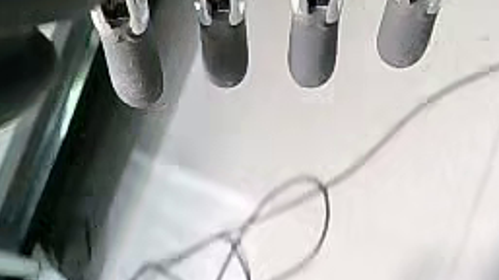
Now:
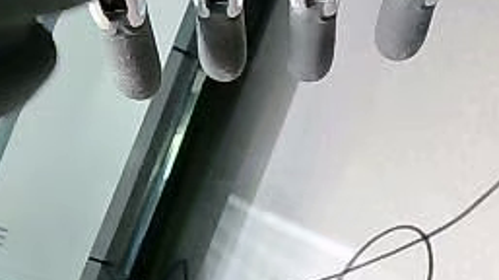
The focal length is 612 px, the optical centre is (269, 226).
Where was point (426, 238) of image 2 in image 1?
[323, 188]
